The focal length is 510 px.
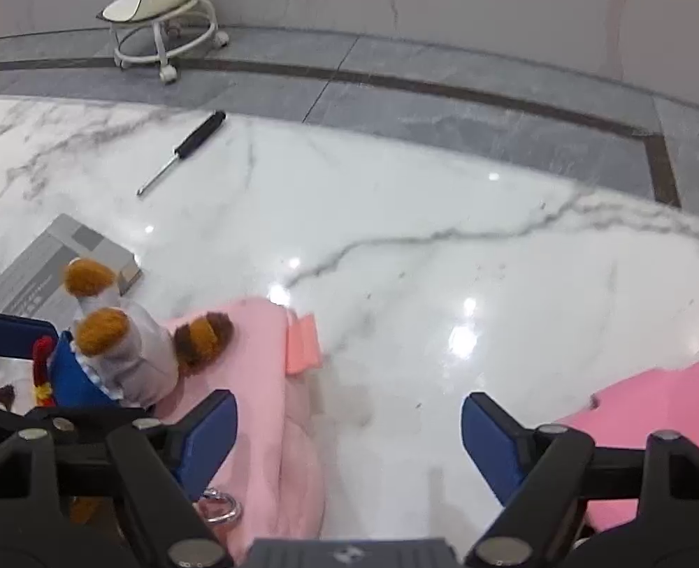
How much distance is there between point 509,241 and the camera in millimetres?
308

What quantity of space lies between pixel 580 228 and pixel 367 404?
18.0 centimetres

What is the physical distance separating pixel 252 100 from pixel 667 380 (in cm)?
109.4

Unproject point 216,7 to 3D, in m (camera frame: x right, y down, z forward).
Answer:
(-0.389, -0.806, 1.347)

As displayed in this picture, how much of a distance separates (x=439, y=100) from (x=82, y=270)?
1.061 meters

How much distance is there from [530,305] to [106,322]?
21.7 centimetres

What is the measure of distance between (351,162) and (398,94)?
84.8 cm

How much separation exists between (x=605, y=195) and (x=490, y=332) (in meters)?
0.149

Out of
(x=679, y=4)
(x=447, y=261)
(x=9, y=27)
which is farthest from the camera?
(x=9, y=27)

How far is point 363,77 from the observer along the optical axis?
1.179m

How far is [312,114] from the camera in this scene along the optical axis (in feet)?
3.572

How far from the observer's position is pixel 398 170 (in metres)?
0.350

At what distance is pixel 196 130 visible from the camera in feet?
1.229

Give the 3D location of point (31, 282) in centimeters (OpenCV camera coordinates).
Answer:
(-19.6, 0.0, 28.1)

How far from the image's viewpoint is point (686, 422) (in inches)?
8.11

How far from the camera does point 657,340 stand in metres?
0.261

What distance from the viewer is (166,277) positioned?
0.989ft

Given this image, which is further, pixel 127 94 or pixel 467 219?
pixel 127 94

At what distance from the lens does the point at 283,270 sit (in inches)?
11.86

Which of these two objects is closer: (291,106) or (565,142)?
(565,142)

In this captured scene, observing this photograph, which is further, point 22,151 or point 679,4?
point 679,4

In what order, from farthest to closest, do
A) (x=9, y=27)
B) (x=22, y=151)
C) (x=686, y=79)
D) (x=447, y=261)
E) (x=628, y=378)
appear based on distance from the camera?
1. (x=9, y=27)
2. (x=686, y=79)
3. (x=22, y=151)
4. (x=447, y=261)
5. (x=628, y=378)

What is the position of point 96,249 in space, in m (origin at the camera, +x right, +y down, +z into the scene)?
(-0.154, -0.020, 0.294)
